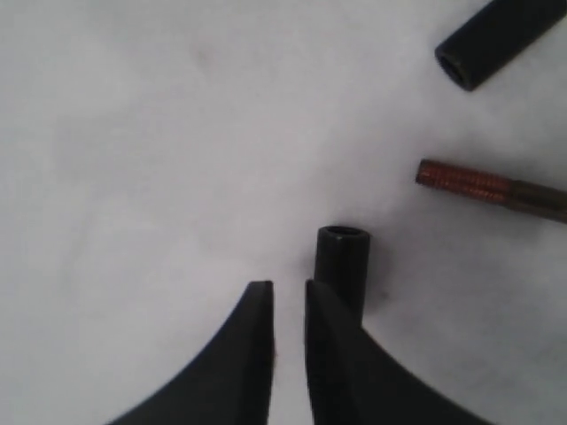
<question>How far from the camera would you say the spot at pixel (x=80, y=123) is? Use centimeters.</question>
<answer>17 cm from the camera.</answer>
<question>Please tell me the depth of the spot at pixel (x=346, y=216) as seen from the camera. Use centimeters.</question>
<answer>15 cm or so.</answer>
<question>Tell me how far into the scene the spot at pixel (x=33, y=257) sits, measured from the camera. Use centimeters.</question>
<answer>18 cm from the camera.</answer>
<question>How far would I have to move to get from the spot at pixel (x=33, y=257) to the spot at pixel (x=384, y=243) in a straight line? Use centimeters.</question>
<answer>~14 cm</answer>
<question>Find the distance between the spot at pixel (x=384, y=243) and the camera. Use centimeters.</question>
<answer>15 cm, roughly.</answer>
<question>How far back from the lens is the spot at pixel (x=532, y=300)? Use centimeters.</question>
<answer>Estimated at 15 cm.</answer>
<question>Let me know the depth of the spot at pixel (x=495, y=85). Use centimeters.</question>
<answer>Around 14 cm.</answer>
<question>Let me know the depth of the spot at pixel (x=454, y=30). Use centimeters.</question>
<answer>14 cm from the camera.</answer>
